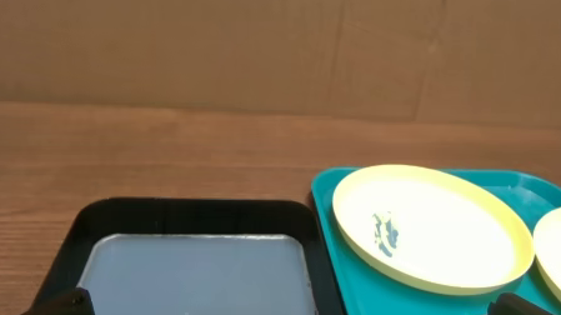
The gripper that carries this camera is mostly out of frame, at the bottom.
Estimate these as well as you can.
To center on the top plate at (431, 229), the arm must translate right.
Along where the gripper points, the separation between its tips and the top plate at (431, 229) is 26.0 centimeters.
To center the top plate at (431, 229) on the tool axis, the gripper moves 13.7 centimeters to the right and 15.7 centimeters down.
